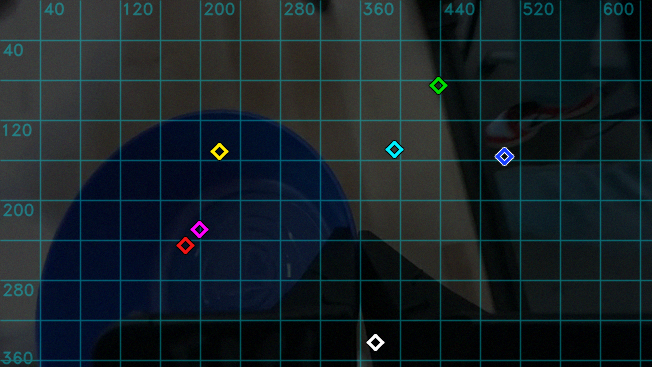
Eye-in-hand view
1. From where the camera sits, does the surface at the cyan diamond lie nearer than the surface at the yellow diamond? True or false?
False.
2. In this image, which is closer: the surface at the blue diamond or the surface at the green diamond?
The surface at the green diamond.
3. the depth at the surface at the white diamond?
0.079 m.
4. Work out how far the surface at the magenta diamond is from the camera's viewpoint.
0.152 m.
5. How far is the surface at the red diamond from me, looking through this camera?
0.152 m.
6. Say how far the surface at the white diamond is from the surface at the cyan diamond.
0.168 m.
